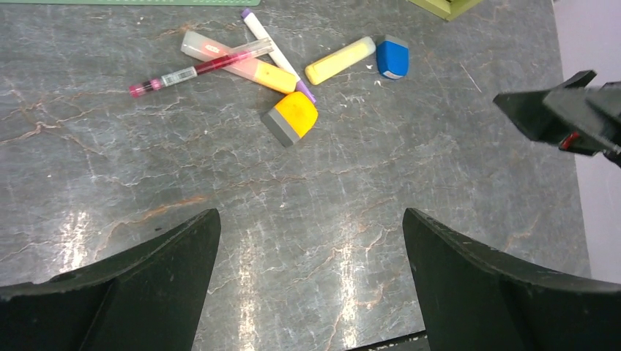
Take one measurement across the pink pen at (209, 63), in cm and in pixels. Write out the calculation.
True size ~ 13.9 cm
Edges: (130, 91), (270, 43)
Apparent size = sqrt((270 - 130)**2 + (91 - 43)**2) = 148 px
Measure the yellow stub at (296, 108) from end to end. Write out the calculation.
True size ~ 4.2 cm
Edges: (286, 96), (311, 126)
Apparent size = sqrt((311 - 286)**2 + (126 - 96)**2) = 39 px
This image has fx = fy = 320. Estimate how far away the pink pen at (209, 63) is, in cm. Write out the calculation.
Distance = focal length * true size / apparent size = 320 * 13.9 / 148 = 30.1 cm
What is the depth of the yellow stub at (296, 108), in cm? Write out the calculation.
Distance = focal length * true size / apparent size = 320 * 4.2 / 39 = 34.5 cm
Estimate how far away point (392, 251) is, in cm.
40.4
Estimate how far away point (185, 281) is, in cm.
10.8
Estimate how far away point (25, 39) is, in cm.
24.5
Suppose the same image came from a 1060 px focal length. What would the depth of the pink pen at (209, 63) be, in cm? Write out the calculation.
Distance = focal length * true size / apparent size = 1060 * 13.9 / 148 = 99.6 cm
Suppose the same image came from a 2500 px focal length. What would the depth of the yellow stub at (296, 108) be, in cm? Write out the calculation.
Distance = focal length * true size / apparent size = 2500 * 4.2 / 39 = 269.2 cm
